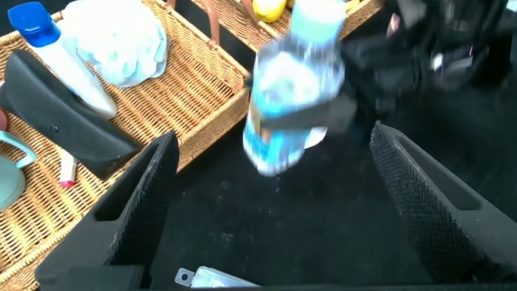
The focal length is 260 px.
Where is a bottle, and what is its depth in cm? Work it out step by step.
Pixel: (299, 69)
Edge pixels: (254, 80), (337, 93)
Apparent span = √((337 − 254)² + (93 − 80)²) = 84 px
Real span ≈ 6.4 cm
Distance = focal length × real span ÷ apparent span = 260 × 6.4 ÷ 84 = 19.8 cm
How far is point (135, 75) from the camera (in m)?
0.346
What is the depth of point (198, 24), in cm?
49.4
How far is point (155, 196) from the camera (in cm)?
8.9
